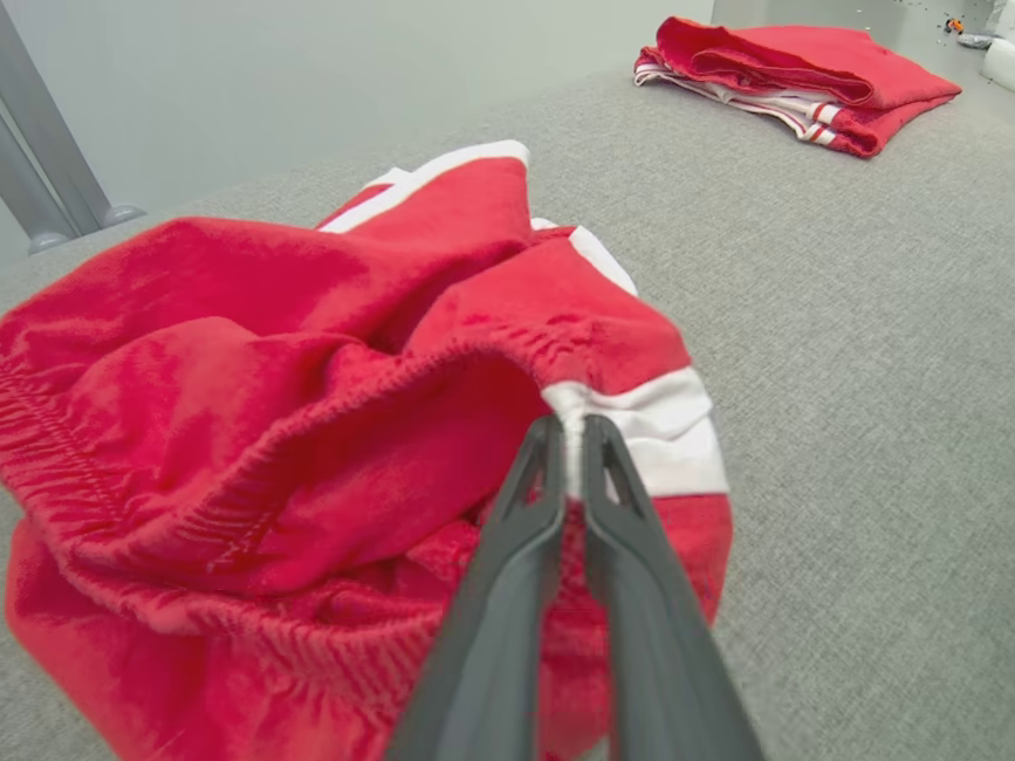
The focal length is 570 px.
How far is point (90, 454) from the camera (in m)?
0.130
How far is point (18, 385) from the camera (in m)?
0.134
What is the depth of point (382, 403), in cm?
11.8
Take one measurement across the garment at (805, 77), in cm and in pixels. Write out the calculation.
True size ~ 19.8 cm
Opposite edges: (657, 36), (924, 111)
Size in pixels = sqrt((924 - 657)**2 + (111 - 36)**2) = 277 px
